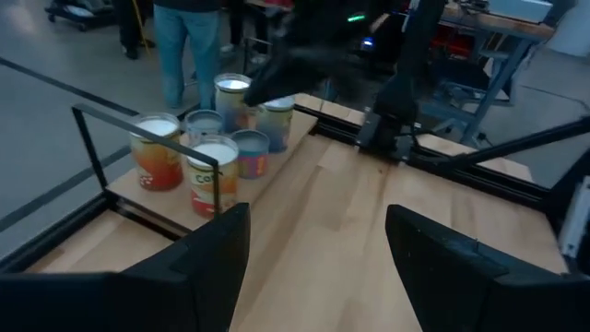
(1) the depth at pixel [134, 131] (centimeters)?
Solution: ~33.5 cm.
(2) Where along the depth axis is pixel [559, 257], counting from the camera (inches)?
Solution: ~20.9 in.
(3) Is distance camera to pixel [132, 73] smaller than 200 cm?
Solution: No.
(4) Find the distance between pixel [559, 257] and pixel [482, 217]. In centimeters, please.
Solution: ~13.4 cm.
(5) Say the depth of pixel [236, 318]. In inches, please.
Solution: ~14.6 in.
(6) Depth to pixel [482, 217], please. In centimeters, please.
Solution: ~58.7 cm.
